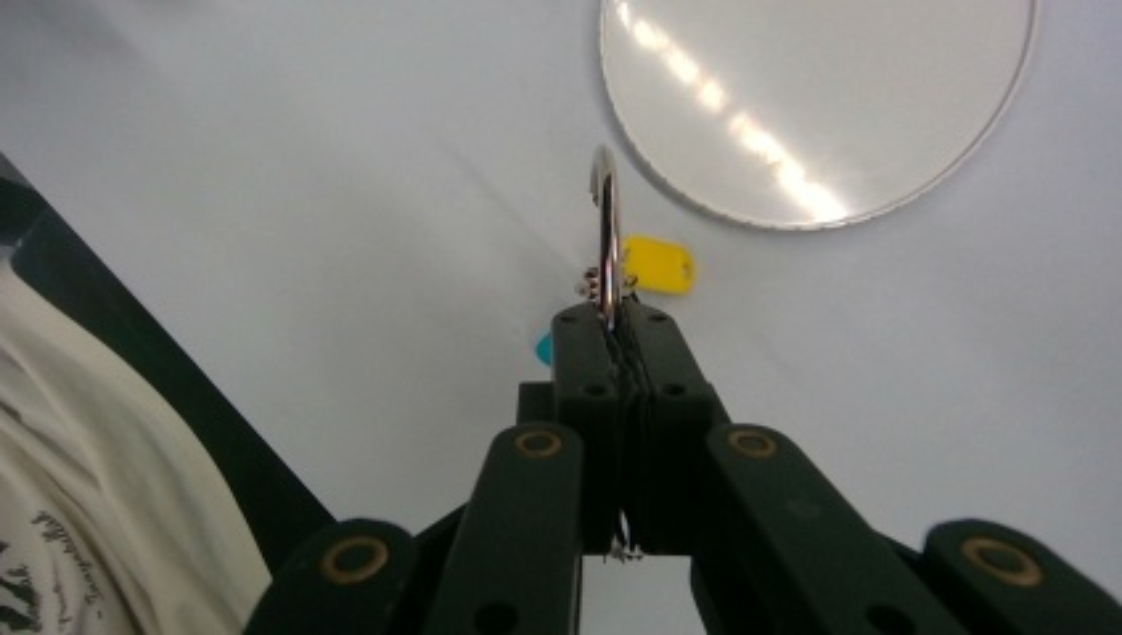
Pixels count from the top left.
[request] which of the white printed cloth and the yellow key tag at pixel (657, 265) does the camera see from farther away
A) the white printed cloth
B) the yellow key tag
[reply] A)
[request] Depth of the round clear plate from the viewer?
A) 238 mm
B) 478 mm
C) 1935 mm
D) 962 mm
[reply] A)
